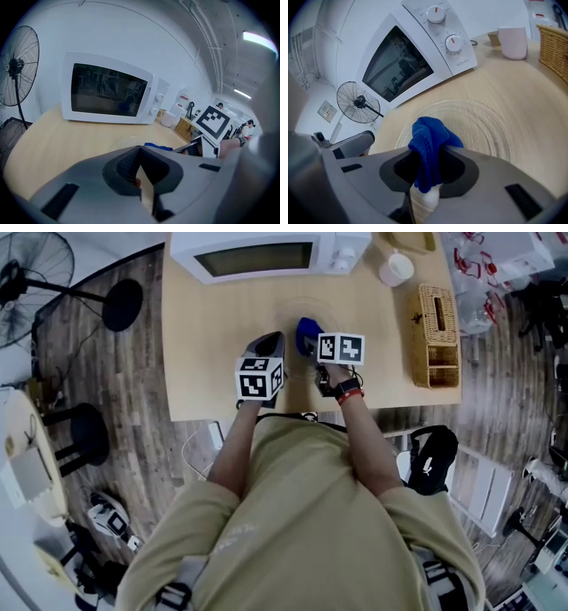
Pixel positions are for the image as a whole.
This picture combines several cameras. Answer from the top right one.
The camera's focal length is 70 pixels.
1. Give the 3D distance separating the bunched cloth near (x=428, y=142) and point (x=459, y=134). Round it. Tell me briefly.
Straight-line distance, the bunched cloth near (x=428, y=142) to point (x=459, y=134): 6 cm.
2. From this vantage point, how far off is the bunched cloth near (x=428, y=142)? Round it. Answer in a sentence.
The camera's distance to the bunched cloth near (x=428, y=142) comes out to 9 cm.
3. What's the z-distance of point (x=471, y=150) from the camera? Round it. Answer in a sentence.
In this image, the depth of point (x=471, y=150) is roughly 9 cm.
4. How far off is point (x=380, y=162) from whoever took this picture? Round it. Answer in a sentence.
Seen from the camera, point (x=380, y=162) lies at a depth of 5 cm.
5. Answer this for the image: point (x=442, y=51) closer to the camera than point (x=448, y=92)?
Yes
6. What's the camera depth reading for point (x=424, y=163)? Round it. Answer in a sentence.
Point (x=424, y=163) is at a depth of 8 cm.
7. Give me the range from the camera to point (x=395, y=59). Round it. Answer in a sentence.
The estimated depth of point (x=395, y=59) from the camera is 18 cm.
